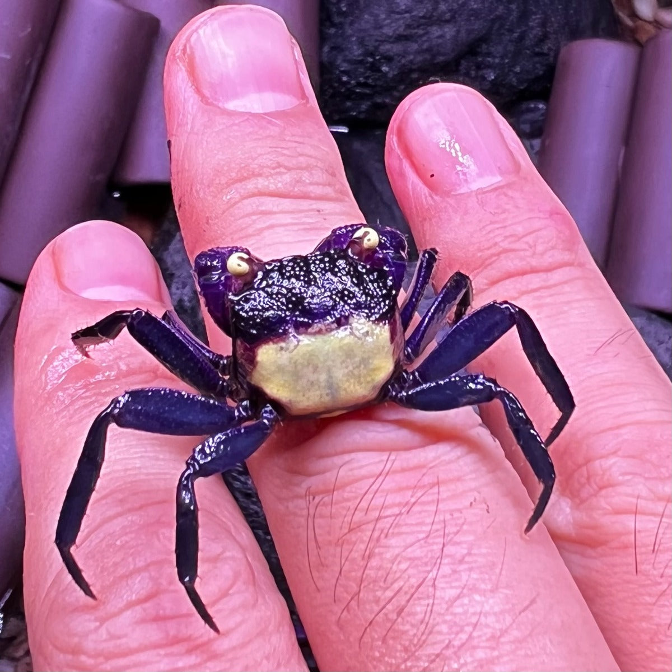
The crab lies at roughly 0.111m from the camera.
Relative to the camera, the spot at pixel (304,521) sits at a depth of 0.110m.
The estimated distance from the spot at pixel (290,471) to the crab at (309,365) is 0.011m.
